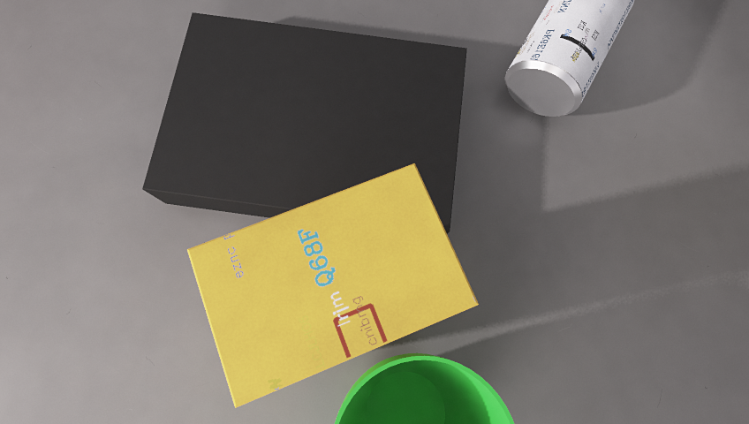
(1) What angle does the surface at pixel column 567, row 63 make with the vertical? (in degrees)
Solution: 82
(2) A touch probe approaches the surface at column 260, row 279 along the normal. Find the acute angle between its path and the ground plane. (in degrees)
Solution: 90
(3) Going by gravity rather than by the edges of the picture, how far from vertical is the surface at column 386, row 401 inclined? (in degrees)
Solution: 90
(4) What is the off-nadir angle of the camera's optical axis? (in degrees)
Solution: 15
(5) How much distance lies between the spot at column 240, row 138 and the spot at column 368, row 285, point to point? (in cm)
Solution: 22
